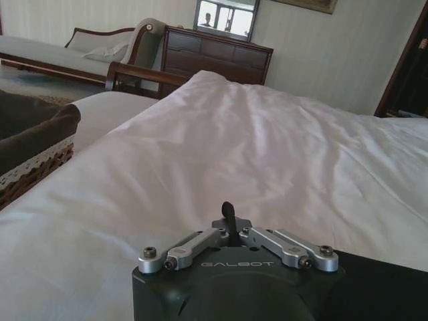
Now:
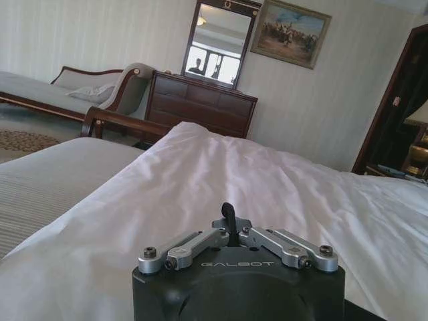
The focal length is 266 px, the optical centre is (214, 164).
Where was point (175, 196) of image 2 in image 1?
[209, 118]
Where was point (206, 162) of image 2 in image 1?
[230, 100]
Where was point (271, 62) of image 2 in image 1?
[286, 9]
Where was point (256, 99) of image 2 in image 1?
[272, 50]
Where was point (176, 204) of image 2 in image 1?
[210, 122]
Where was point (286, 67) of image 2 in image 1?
[303, 14]
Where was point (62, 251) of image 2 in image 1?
[133, 137]
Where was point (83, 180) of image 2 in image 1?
[117, 124]
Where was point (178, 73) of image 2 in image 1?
[191, 28]
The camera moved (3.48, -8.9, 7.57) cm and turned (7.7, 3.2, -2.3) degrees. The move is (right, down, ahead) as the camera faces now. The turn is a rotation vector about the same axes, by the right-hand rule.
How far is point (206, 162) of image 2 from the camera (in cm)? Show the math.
In image 1: (230, 100)
Lens distortion: small
Without the rotation = (230, 100) rotated by (-7.7, -3.2, 2.3) degrees = (217, 137)
Parallax in y = 137 - 162 = -25 px
Pixels from centre = 137 - 164 = -27 px
Depth = (focal length · move down - pixels from centre · move ahead) / parallax = (266 · (-8.9) - (-27) · 7.57) / (-25) = (-2367.4 - (-204.39)) / (-25) = -2163.01 / (-25) = 86.5 cm
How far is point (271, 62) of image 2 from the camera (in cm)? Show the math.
In image 1: (286, 9)
Lens distortion: small
Without the rotation = (286, 9) rotated by (-7.7, -3.2, 2.3) degrees = (271, 58)
Parallax in y = 58 - 62 = -4 px, too small to triangulate
Estimated depth ≈ 319.7 cm
